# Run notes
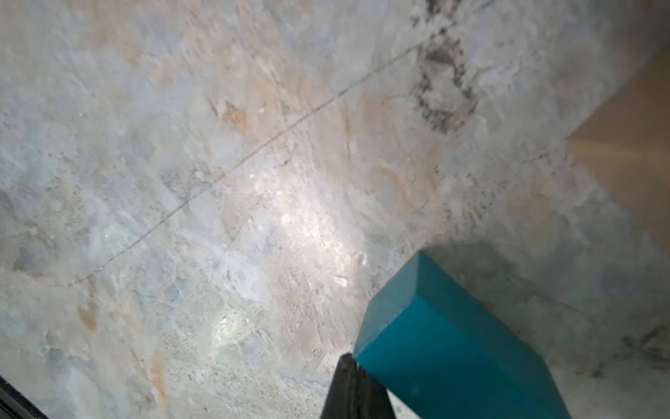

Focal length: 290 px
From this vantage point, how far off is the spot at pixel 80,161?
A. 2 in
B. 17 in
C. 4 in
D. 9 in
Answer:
C
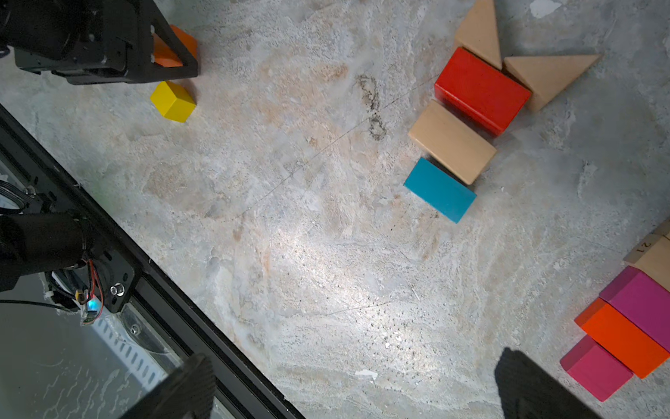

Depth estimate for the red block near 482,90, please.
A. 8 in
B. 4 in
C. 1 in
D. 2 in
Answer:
A
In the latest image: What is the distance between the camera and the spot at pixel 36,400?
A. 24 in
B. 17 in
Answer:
B
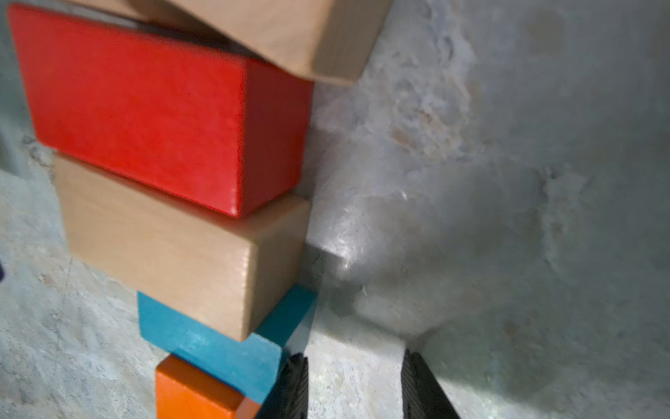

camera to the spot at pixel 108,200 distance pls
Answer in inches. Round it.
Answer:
3 in
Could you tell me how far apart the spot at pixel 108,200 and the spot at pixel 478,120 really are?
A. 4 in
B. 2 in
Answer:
A
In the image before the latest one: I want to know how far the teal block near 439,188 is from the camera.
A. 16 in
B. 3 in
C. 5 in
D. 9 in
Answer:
D
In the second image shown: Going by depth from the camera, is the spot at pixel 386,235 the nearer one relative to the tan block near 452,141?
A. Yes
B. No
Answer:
B
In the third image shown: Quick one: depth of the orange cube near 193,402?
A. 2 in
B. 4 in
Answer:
B
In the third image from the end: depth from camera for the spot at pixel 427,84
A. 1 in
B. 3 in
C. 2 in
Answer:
B
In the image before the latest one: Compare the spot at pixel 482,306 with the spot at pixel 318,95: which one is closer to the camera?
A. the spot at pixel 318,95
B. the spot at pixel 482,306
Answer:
B
